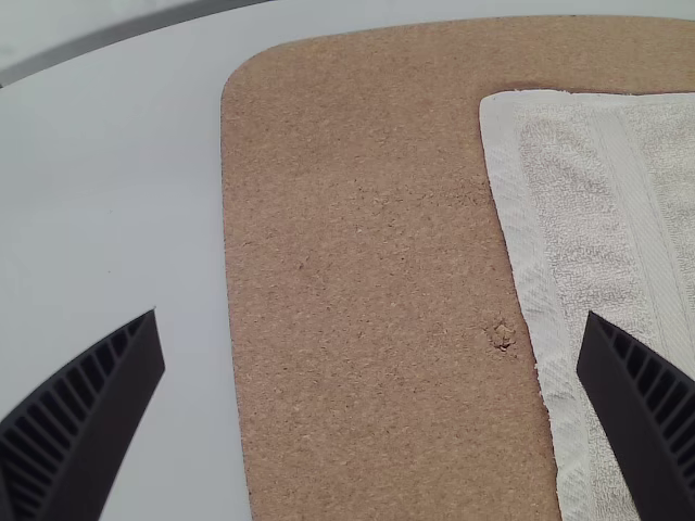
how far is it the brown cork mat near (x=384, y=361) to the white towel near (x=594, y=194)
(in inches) 5.3
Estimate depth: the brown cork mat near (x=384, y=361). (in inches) 10.2
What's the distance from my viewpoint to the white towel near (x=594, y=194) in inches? 11.1
